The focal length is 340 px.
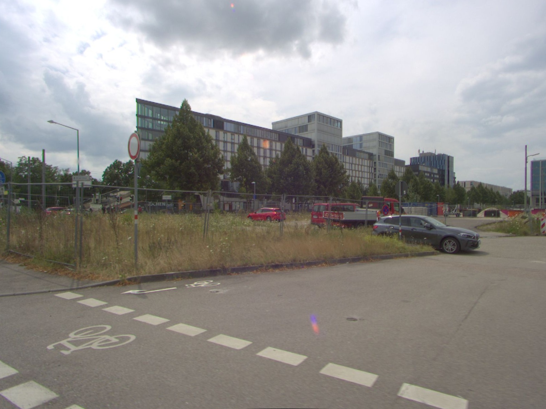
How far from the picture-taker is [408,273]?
8.61 meters

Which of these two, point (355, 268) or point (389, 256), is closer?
point (355, 268)

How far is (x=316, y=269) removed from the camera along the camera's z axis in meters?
8.98

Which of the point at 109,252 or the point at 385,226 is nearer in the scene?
the point at 109,252

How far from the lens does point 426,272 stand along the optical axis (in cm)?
877

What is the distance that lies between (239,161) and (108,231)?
4152 cm

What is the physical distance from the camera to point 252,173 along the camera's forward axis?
164ft

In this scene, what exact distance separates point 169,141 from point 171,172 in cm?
398

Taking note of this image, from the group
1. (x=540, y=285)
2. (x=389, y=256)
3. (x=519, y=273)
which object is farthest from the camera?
(x=389, y=256)

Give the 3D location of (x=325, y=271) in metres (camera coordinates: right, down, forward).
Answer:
(1.37, 1.68, 8.65)

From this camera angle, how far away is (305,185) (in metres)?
57.0

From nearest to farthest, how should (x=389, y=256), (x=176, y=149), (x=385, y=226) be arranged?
(x=389, y=256), (x=385, y=226), (x=176, y=149)

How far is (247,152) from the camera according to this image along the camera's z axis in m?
51.9

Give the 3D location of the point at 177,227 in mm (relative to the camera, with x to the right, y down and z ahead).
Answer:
(-3621, 853, 12903)

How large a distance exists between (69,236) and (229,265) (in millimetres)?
4115

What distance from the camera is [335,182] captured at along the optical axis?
6169 centimetres

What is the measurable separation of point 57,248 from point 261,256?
199 inches

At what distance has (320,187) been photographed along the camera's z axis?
62182mm

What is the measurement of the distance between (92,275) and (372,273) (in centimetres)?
652

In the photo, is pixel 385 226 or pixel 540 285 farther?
pixel 385 226

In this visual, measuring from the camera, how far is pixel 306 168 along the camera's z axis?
5815 cm

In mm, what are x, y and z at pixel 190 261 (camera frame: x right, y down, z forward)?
(-1957, 1296, 7999)

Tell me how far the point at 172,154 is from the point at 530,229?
119ft
